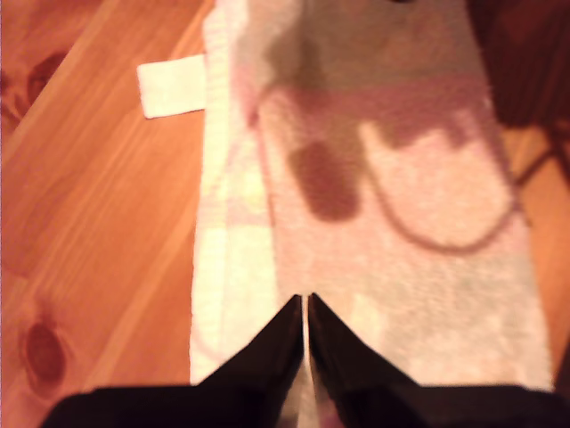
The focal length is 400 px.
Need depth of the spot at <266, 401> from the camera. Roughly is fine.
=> 7 centimetres
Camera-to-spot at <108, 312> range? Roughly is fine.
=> 18 centimetres
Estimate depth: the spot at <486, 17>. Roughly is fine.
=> 21 centimetres
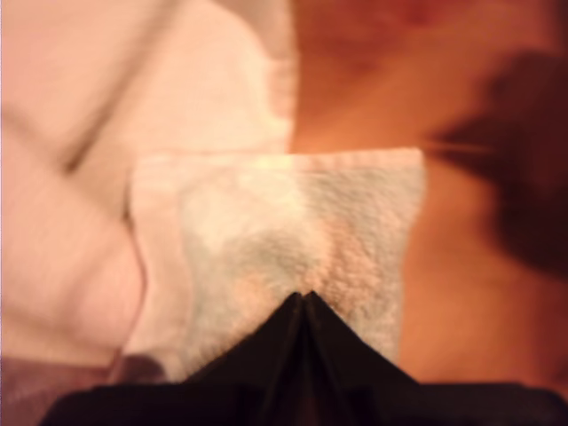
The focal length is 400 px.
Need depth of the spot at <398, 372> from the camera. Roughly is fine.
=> 8 centimetres
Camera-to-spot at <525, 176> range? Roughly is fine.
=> 17 centimetres
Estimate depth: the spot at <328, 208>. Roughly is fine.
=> 14 centimetres
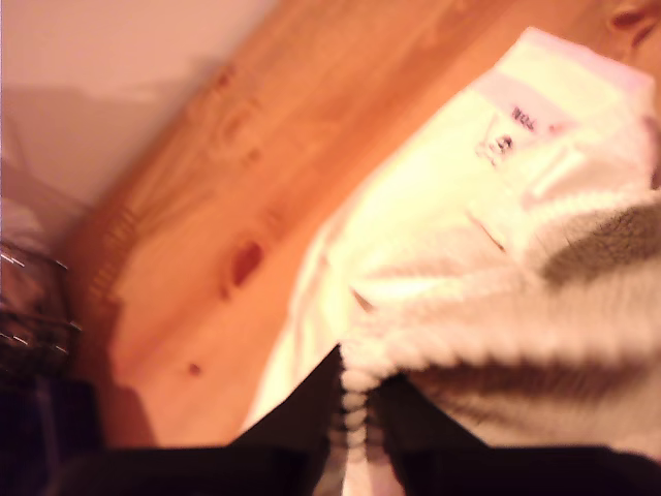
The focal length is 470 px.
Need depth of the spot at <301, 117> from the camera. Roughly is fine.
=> 41 centimetres
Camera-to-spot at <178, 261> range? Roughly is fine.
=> 42 centimetres
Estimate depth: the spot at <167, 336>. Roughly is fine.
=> 40 centimetres
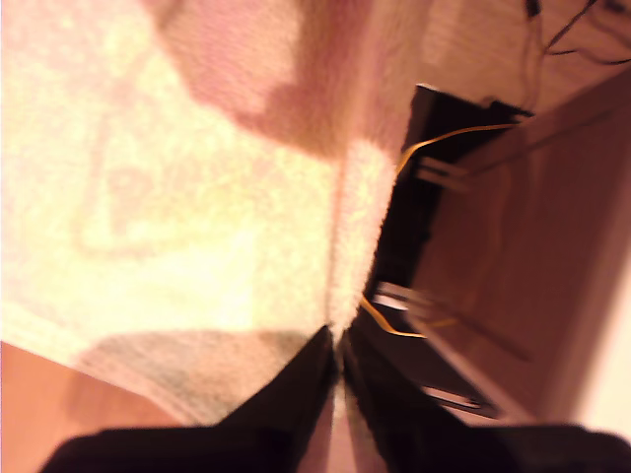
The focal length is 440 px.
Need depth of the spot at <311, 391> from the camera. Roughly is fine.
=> 9 centimetres
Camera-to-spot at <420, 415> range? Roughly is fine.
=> 8 centimetres
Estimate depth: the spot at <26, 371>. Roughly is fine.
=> 16 centimetres
